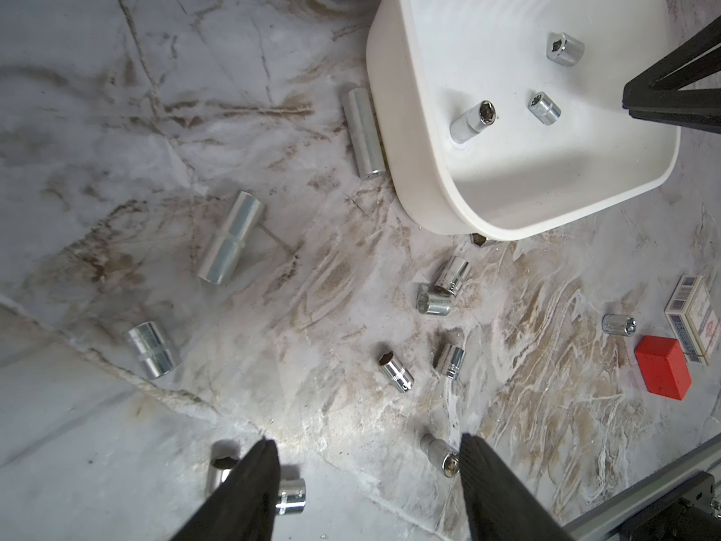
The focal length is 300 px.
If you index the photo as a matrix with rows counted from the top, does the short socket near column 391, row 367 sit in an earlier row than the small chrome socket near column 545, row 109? no
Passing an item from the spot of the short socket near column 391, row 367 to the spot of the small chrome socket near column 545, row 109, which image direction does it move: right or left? right
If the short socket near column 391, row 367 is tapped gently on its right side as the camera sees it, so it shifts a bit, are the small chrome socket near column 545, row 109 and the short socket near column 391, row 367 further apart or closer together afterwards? further apart
